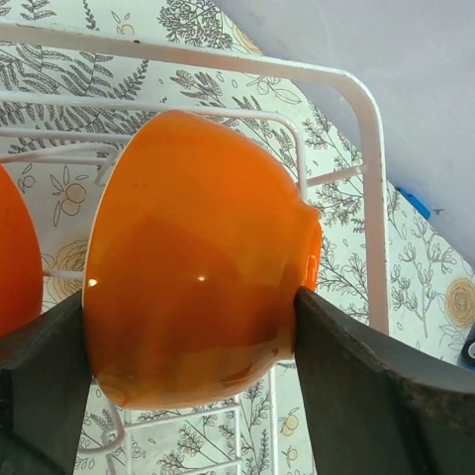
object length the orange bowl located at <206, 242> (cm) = 8.6
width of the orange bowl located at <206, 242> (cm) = 6.1
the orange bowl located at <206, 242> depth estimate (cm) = 11.4
